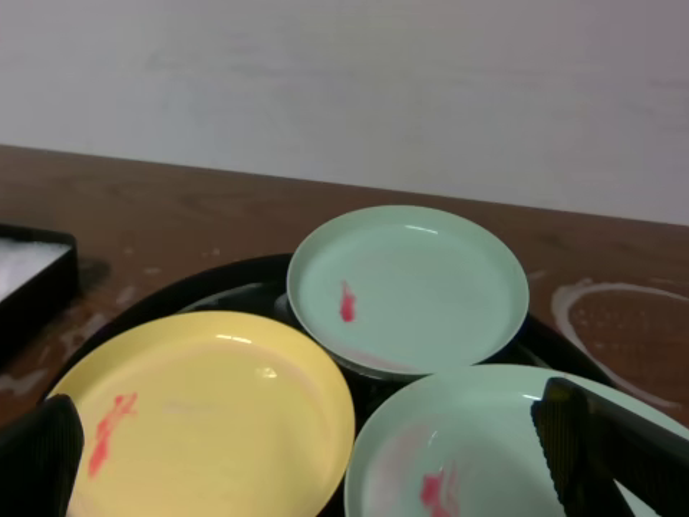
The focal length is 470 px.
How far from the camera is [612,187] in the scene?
56.8 cm

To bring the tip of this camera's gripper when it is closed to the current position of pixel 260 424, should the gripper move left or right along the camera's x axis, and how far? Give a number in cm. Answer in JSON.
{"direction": "left", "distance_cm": 4.1}

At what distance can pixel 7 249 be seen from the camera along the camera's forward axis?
39.4cm

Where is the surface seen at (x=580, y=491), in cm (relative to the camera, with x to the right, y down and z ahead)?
(4.2, 4.2, 8.8)

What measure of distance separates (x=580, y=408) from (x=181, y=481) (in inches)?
8.92

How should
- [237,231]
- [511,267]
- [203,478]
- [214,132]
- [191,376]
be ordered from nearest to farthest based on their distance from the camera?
[203,478], [191,376], [511,267], [237,231], [214,132]

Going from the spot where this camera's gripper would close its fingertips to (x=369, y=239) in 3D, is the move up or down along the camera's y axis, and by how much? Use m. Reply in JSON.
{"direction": "up", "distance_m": 0.052}

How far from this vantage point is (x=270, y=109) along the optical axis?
0.594 m

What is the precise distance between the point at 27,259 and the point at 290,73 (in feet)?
1.189

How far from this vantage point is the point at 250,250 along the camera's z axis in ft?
1.524

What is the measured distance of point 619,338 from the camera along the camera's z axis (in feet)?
1.271

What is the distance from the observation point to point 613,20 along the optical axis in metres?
0.488

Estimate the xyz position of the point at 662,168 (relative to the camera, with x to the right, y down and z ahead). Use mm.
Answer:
(348, -99, 548)

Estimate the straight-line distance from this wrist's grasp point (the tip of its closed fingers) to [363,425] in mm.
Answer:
210

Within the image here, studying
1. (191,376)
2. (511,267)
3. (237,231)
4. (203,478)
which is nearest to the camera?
(203,478)

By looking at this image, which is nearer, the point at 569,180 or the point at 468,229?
the point at 468,229

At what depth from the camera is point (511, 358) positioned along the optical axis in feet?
1.145

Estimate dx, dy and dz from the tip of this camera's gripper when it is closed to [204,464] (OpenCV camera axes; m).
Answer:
(-0.069, 0.081, 0.160)

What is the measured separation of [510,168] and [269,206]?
0.959ft

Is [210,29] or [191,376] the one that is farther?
[210,29]

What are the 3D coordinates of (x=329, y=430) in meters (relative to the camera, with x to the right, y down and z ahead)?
(-0.010, 0.102, 0.277)

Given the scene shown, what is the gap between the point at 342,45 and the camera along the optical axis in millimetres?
541

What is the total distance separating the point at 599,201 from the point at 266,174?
41.6 cm

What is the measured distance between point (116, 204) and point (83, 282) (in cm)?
16.7

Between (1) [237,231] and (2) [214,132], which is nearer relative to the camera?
(1) [237,231]

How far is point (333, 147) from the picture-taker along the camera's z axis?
1.986ft

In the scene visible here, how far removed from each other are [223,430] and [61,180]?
0.492m
